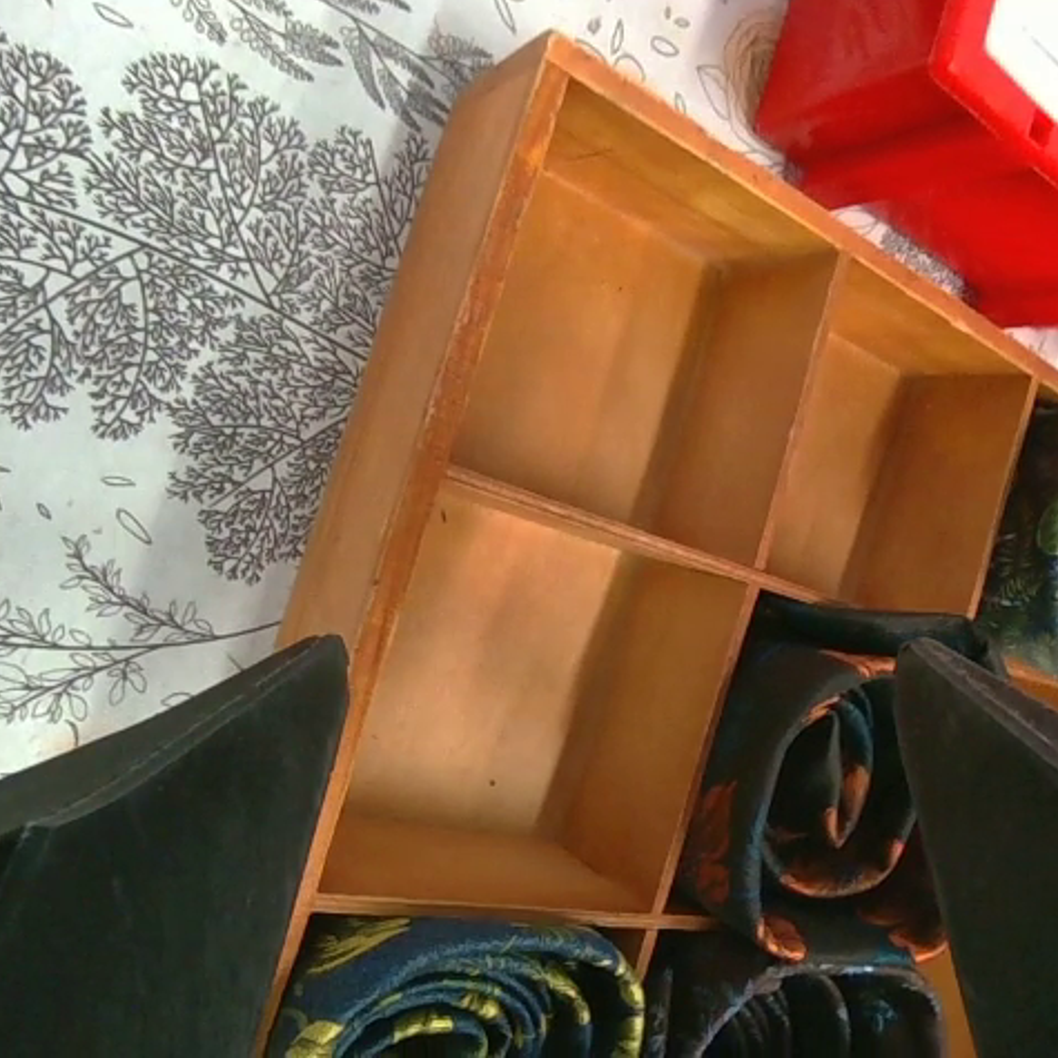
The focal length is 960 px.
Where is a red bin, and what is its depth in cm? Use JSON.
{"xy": [903, 121], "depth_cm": 23.9}
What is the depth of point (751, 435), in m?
0.240
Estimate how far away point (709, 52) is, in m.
0.261
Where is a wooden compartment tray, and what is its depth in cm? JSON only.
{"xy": [691, 417], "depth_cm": 26.1}
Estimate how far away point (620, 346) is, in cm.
25.4
